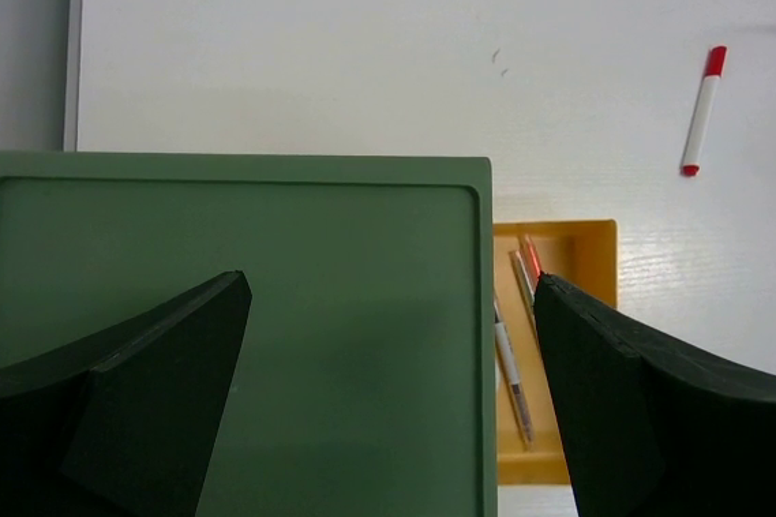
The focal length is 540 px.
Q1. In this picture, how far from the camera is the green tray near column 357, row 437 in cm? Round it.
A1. 20 cm, roughly.

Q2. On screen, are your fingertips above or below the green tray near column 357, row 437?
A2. The fingertips appear above the green tray near column 357, row 437 in the picture.

